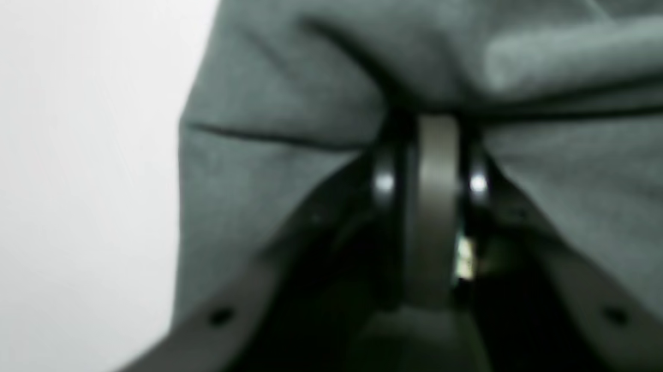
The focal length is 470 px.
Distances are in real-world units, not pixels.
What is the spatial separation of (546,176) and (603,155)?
1.6cm

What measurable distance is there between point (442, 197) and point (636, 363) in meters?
0.051

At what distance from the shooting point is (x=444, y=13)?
0.312ft

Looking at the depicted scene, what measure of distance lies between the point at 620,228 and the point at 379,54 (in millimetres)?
80

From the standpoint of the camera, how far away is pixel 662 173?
4.31 inches

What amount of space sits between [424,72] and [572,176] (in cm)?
4.9

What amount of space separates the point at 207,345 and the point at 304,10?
68 mm

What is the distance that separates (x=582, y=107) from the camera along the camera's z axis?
0.106 m

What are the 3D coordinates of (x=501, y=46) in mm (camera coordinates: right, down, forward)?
(39, -32, 101)

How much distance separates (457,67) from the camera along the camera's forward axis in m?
0.100

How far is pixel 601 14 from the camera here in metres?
0.103

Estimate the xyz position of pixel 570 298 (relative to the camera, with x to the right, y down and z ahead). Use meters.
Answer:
(0.035, 0.017, 0.064)

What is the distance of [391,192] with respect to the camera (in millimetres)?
98

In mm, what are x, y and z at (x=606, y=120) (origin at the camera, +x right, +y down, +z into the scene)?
(70, -17, 108)

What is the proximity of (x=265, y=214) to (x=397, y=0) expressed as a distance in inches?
2.28

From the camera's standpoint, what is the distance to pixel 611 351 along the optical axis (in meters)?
0.054

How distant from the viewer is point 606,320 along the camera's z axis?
0.059 meters

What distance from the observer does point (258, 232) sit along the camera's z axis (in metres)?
0.117
